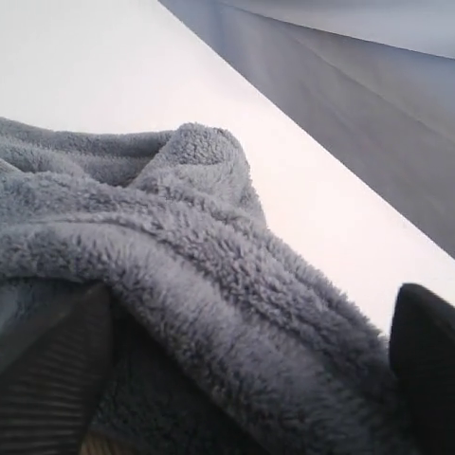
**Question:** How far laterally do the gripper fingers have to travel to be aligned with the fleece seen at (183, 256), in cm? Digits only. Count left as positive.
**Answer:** 2.0

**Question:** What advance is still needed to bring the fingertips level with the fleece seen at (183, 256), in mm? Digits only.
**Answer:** 20

